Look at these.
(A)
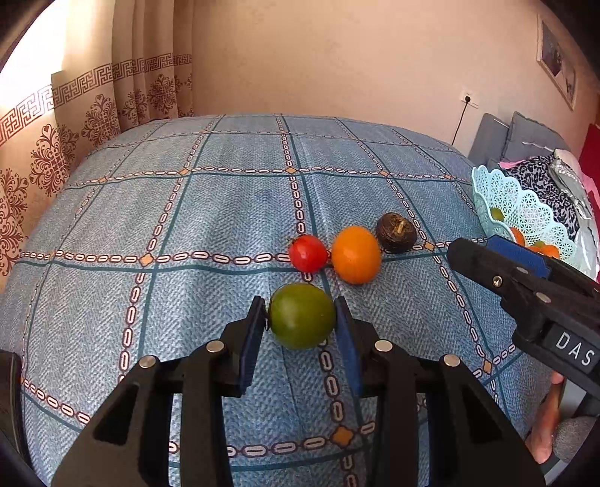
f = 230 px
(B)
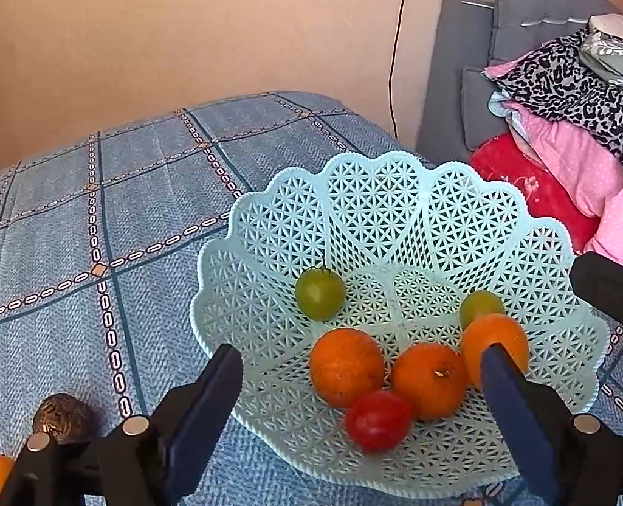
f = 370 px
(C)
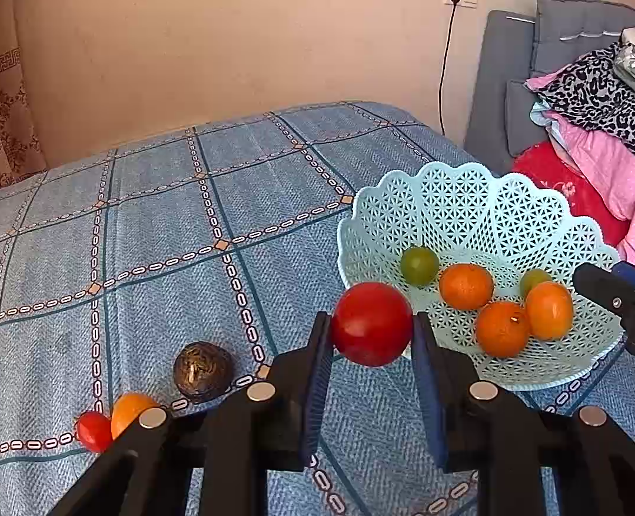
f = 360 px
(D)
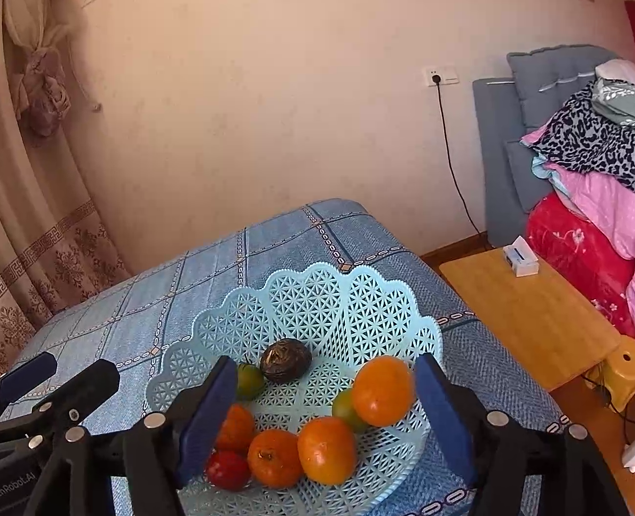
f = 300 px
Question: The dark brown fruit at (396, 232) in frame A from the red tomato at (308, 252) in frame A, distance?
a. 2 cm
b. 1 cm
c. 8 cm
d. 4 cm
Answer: c. 8 cm

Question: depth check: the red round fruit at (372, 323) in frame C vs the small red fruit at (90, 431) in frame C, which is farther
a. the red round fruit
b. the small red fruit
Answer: b. the small red fruit

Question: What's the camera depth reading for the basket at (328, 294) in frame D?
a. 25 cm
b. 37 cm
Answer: a. 25 cm

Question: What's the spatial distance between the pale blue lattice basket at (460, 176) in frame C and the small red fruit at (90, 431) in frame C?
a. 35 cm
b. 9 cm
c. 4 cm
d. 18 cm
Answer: a. 35 cm

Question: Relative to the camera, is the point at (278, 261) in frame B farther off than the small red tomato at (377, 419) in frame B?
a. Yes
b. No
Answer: a. Yes

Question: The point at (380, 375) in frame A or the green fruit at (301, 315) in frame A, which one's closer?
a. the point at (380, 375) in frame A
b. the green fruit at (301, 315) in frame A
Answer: a. the point at (380, 375) in frame A

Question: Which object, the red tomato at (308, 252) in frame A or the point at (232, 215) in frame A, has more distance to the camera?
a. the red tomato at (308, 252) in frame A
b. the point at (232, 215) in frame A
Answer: b. the point at (232, 215) in frame A

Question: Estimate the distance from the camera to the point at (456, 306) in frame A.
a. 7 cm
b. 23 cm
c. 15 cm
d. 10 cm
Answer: c. 15 cm

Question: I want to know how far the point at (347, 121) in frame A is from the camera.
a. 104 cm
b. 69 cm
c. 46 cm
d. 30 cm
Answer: c. 46 cm

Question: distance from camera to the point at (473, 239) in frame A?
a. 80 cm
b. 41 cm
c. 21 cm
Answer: c. 21 cm

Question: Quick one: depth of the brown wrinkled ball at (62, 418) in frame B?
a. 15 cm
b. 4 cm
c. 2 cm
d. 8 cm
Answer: a. 15 cm

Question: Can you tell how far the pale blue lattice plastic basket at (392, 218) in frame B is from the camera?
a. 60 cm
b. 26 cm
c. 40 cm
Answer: b. 26 cm

